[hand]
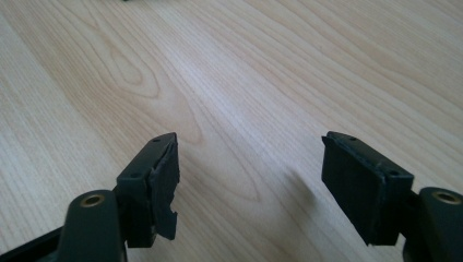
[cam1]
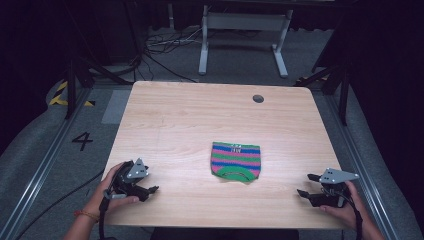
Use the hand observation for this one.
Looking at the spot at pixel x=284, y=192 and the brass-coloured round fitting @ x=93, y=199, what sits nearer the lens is the brass-coloured round fitting @ x=93, y=199.
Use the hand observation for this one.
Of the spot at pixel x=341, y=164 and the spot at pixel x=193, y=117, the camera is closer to the spot at pixel x=341, y=164.
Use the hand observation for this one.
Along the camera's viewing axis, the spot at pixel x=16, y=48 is 13.9 centimetres out.
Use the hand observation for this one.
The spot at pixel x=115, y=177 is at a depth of 11.2 centimetres.
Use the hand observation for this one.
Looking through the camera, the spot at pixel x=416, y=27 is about 17.6 centimetres away.
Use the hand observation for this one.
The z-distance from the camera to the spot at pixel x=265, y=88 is 14.0 centimetres.
